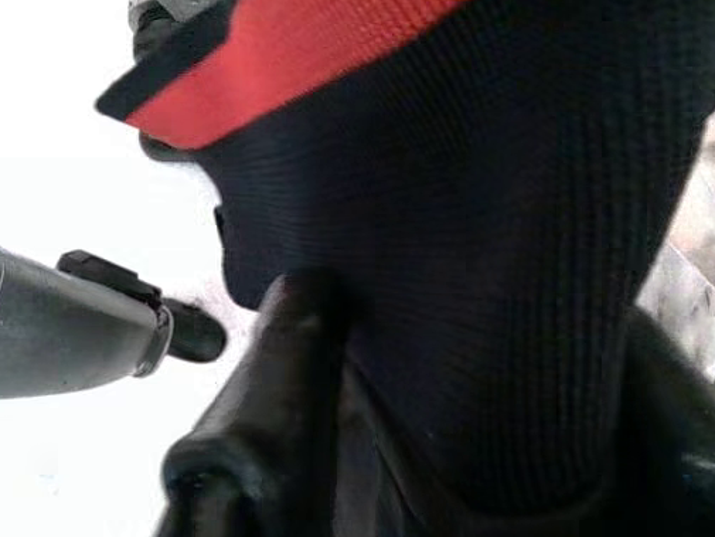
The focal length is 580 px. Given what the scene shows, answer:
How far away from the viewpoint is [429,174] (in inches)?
2.86

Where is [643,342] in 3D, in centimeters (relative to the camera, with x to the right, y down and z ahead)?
(3.4, 0.9, 6.6)

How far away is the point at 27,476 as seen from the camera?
643mm

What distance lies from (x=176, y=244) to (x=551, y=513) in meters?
0.651

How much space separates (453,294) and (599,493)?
2.7 cm

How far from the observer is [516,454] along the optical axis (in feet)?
0.197

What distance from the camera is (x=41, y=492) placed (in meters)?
0.644

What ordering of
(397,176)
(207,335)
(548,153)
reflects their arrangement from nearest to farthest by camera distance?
(548,153), (397,176), (207,335)

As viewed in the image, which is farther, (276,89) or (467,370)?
(276,89)

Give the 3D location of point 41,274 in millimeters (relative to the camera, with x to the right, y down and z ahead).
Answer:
(-152, 3, 279)

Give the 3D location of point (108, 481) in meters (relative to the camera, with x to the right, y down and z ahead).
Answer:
(-0.278, 0.237, 0.647)

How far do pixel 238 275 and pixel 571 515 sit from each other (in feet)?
0.344

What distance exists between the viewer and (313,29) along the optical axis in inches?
2.99

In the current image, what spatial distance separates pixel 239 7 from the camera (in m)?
0.087

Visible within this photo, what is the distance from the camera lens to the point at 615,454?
0.061m

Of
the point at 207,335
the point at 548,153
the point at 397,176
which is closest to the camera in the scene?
the point at 548,153

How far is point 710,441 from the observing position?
0.056m

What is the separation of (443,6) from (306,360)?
1.70 inches

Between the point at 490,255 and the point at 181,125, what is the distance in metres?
0.087

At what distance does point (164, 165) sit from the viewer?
0.675 metres

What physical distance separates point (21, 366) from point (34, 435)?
44.9 cm

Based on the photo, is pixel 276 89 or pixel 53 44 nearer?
pixel 276 89

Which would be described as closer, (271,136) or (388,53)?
(388,53)
